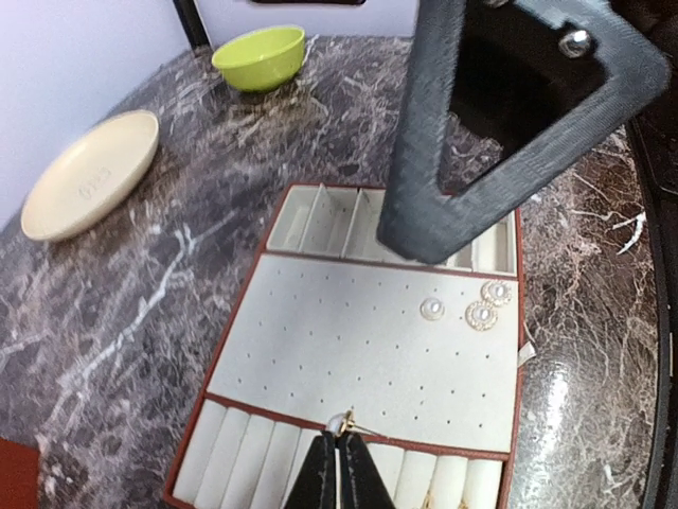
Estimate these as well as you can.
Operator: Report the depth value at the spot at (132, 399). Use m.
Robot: Roughly 0.197 metres.
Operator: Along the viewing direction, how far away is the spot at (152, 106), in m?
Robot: Roughly 0.450 metres.
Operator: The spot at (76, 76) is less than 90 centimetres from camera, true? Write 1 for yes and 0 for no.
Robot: 1
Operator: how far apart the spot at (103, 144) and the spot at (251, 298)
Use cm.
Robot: Roughly 34.9 centimetres.
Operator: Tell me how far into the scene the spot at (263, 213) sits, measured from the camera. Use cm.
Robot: Roughly 26.9 centimetres.
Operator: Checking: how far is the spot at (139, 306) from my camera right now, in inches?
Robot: Roughly 9.4 inches.
